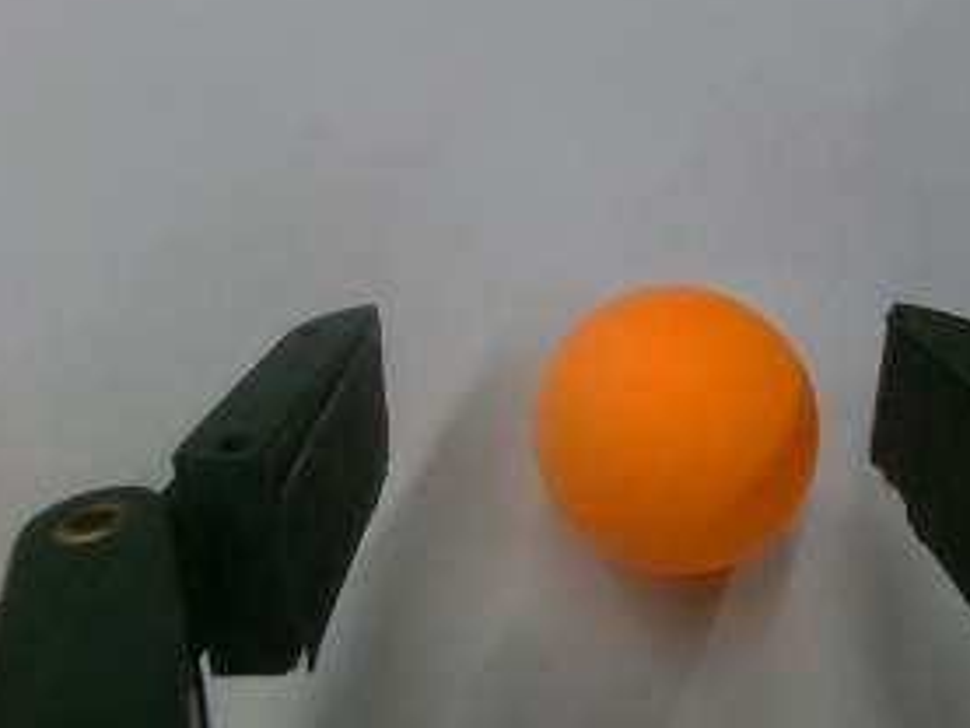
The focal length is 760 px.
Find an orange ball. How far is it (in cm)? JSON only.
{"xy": [677, 421], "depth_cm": 9.2}
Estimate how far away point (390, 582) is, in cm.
11.3
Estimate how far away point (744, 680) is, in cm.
10.9
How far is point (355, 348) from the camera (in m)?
0.087
